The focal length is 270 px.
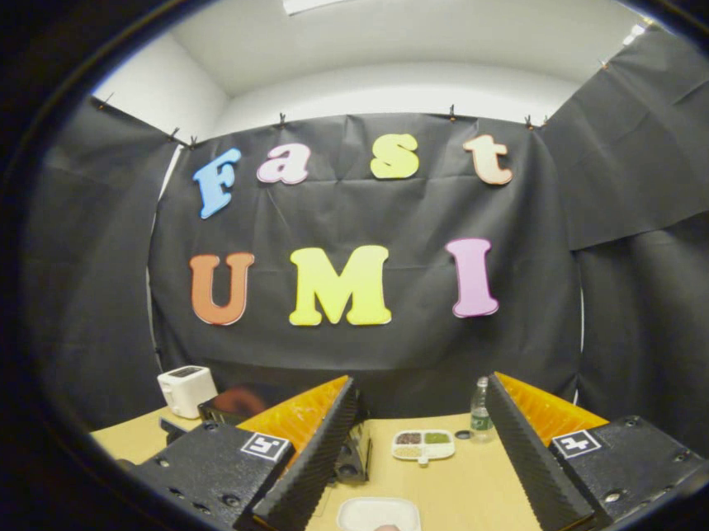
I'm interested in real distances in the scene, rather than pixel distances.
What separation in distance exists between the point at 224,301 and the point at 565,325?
135.0cm

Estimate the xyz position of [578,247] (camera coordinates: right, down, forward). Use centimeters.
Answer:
(86.6, -9.3, 76.9)

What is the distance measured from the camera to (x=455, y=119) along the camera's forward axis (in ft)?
3.409

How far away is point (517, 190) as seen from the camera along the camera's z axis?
898mm

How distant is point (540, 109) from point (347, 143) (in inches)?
47.07

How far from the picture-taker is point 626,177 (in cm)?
45.5

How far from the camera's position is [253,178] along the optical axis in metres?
1.035

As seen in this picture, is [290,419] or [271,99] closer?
[290,419]

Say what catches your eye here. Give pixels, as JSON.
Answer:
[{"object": "white plate", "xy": [378, 517]}]

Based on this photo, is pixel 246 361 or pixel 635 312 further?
pixel 246 361

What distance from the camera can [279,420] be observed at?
9.5 centimetres

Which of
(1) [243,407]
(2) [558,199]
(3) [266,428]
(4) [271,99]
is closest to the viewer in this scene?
(3) [266,428]

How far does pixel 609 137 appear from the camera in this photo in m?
0.484

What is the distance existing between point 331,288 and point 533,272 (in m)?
0.773

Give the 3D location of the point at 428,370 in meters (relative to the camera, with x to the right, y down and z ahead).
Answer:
(0.245, 0.420, 0.836)

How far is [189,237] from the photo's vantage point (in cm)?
100.7

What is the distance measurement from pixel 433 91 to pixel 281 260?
1.242 meters

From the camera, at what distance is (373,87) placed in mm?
1167
